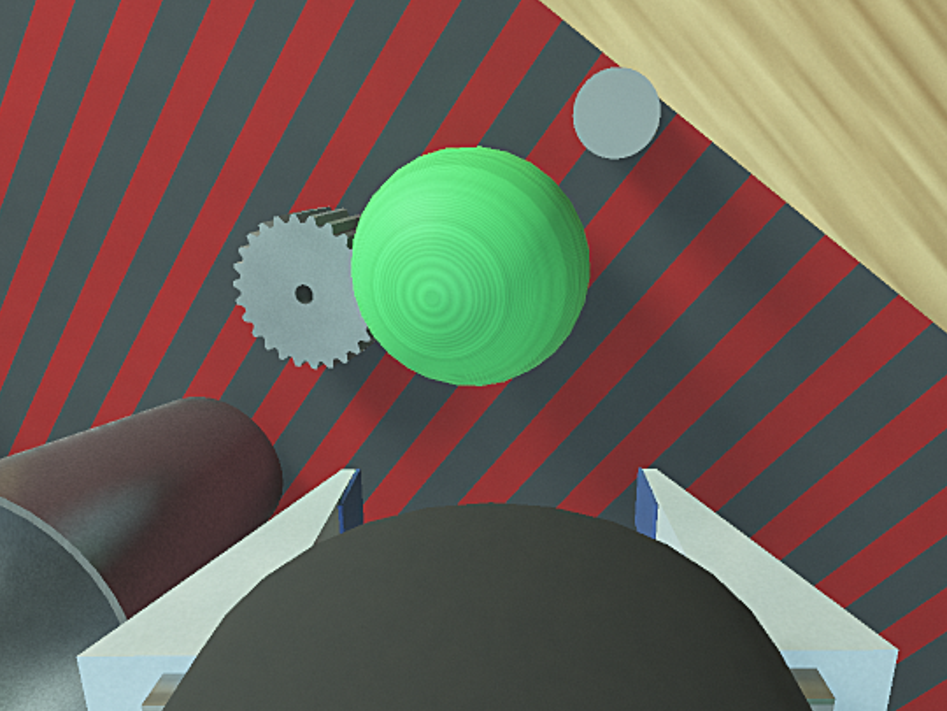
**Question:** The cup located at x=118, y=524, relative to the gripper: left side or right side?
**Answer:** left

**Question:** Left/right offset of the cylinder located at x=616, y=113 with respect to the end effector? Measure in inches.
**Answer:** right by 1.1 in

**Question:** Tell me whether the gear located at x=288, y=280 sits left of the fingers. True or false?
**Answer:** true

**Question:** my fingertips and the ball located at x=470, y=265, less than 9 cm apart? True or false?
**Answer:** true

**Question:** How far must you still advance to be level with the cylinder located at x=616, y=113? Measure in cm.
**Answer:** ~3.0 cm

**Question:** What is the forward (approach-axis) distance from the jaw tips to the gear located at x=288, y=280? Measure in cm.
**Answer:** ~7.2 cm

